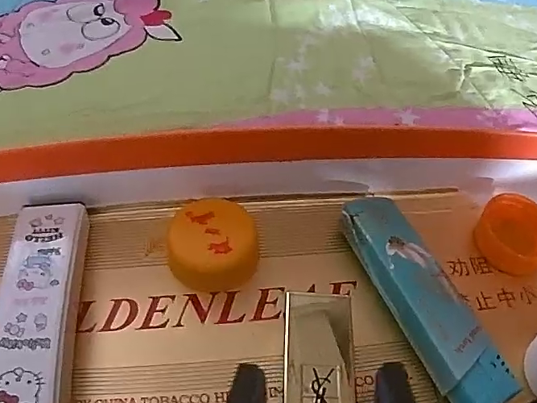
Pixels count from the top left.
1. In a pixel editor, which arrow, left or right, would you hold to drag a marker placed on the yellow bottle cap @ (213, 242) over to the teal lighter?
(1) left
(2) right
(2) right
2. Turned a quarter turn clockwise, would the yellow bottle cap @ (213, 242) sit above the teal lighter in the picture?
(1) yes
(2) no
(1) yes
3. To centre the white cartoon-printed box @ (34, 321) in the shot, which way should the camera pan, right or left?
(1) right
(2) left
(2) left
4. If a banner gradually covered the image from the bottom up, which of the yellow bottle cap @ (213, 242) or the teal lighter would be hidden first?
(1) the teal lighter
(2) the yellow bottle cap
(1) the teal lighter
